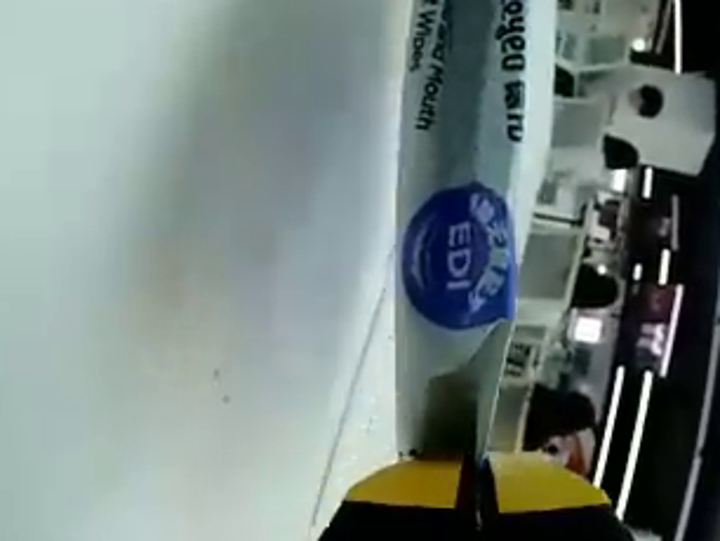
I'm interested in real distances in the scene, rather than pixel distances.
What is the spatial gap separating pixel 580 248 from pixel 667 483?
4063mm

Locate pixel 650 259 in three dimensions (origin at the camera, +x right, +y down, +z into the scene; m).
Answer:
(2.026, -0.053, 3.093)

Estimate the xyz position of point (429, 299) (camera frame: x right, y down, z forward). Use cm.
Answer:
(1.5, 0.6, 10.9)

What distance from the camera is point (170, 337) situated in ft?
0.435

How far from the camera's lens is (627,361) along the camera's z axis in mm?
2998

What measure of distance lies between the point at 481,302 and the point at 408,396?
3.1 cm

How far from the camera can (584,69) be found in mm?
2852

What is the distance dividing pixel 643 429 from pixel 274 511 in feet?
18.716

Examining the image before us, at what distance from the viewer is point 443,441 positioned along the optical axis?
114 mm

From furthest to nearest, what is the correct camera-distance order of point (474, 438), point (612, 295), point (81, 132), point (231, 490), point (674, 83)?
point (674, 83) → point (612, 295) → point (231, 490) → point (474, 438) → point (81, 132)

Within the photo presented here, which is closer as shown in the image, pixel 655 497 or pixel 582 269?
pixel 582 269

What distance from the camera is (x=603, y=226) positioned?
10.831 ft

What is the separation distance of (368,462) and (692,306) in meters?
5.398

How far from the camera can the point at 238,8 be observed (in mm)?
123

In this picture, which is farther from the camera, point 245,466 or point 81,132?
point 245,466

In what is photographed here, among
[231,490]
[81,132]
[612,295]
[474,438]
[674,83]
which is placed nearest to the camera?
[81,132]

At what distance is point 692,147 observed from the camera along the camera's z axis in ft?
13.876

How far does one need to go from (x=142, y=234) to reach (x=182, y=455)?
0.071 meters

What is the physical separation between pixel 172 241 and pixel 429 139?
0.072m

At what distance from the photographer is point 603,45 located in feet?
9.534

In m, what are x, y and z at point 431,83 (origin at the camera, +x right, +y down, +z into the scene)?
(0.015, -0.042, 0.107)

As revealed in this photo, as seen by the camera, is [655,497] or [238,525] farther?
[655,497]

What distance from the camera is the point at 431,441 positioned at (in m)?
0.115
